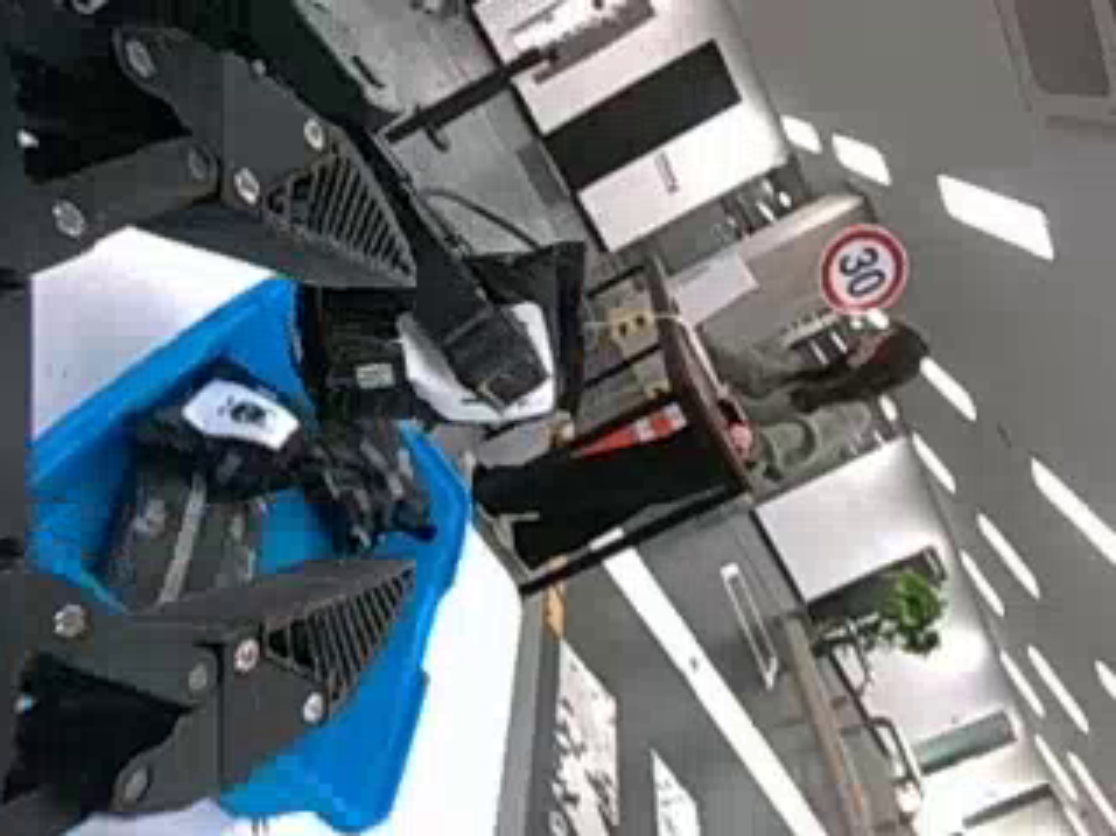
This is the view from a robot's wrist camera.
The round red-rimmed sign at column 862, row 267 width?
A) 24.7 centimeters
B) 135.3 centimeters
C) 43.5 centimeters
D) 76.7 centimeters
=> C
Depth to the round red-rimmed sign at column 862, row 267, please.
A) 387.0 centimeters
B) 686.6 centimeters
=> A
